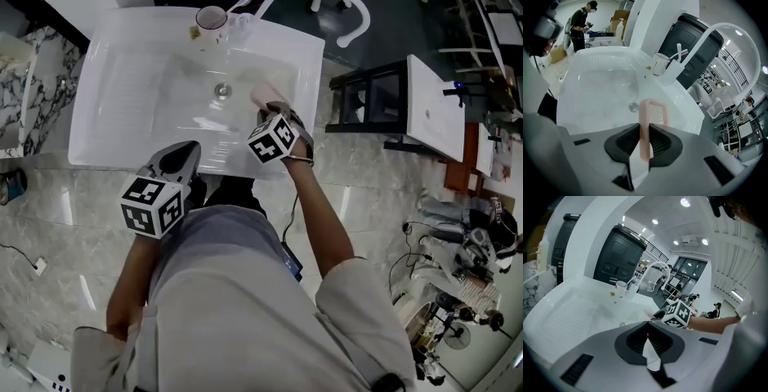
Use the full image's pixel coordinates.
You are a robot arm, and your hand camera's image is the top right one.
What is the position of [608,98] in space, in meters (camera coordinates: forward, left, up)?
(0.277, 0.196, -0.017)

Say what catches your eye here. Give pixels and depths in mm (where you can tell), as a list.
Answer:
- pink plastic dish (644, 112): 110 mm
- arched white faucet (731, 26)

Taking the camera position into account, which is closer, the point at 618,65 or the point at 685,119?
the point at 685,119

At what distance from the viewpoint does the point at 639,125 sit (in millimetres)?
104

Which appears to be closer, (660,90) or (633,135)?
(633,135)

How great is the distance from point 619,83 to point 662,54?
0.928 ft

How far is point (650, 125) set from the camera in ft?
0.32

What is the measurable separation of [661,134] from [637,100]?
0.953ft

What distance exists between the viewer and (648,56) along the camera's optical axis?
359mm

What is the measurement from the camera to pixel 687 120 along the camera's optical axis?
18.2 centimetres

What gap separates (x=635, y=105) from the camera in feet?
1.09

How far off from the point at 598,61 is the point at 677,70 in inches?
16.21

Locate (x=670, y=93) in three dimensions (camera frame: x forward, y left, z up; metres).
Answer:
(0.242, -0.108, 0.010)

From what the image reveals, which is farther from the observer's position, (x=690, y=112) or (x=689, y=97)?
(x=689, y=97)

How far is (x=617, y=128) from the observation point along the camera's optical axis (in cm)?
7.6

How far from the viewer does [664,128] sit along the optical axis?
0.08 m

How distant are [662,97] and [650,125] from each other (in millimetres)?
175

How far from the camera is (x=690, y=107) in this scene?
8.59 inches
